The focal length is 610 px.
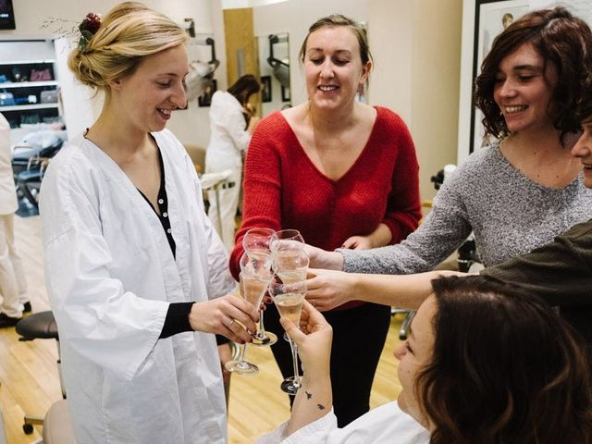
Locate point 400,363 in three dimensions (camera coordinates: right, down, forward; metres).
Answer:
(0.20, 0.27, 1.14)

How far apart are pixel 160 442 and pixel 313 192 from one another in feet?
2.88

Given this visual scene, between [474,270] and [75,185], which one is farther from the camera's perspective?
[474,270]

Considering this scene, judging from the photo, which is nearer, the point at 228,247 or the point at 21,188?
the point at 228,247

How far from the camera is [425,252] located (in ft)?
5.96

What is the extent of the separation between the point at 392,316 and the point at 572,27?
3341 millimetres

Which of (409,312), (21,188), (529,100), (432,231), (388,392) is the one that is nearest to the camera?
(529,100)

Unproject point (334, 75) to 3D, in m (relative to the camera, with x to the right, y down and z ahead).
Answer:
(0.12, -0.45, 1.87)

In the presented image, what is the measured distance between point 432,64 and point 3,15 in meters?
4.45

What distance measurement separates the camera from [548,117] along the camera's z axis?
1.55m

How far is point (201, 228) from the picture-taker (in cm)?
191

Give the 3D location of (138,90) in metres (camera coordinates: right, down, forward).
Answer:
(-0.42, -0.35, 1.62)

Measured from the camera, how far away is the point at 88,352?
5.04 feet

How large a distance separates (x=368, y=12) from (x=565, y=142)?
3528 mm

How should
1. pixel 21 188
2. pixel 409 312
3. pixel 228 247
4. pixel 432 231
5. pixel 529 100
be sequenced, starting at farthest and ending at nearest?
pixel 21 188 > pixel 228 247 > pixel 409 312 > pixel 432 231 > pixel 529 100

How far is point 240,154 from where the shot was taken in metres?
6.45

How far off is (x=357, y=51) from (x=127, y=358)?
3.77 feet

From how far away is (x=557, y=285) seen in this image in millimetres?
1354

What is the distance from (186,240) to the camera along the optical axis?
1.80 metres

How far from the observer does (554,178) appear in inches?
60.5

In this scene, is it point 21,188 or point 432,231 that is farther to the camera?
point 21,188

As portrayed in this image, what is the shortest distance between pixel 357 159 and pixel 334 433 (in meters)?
0.94

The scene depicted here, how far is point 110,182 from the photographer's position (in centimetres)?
164
